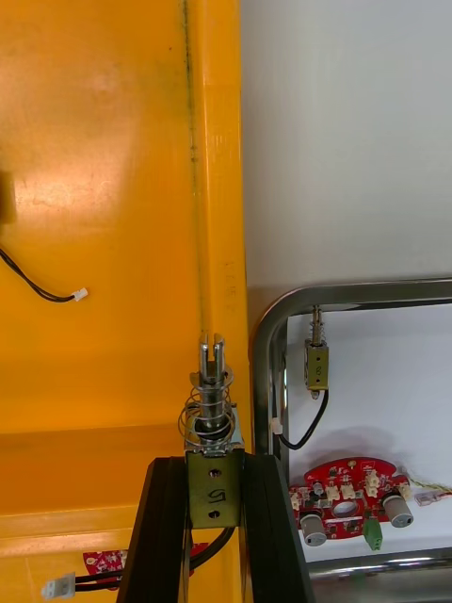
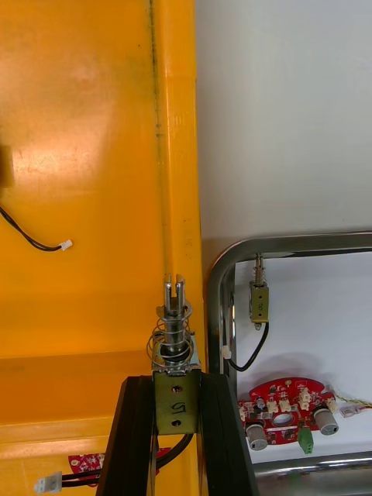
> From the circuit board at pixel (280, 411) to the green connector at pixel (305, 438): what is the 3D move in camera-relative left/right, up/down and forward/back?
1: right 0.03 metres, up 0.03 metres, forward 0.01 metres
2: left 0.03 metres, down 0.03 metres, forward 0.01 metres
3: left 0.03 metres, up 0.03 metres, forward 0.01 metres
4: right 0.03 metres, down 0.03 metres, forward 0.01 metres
4: right 0.03 metres, down 0.03 metres, forward 0.01 metres
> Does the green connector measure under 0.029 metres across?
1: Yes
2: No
1: Yes
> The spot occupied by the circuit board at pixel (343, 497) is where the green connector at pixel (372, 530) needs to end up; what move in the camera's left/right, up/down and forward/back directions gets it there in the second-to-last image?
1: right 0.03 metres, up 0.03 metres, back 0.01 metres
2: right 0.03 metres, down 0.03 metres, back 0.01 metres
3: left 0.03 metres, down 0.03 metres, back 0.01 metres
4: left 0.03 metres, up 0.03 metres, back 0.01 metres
4: left 0.03 metres, up 0.03 metres, back 0.01 metres
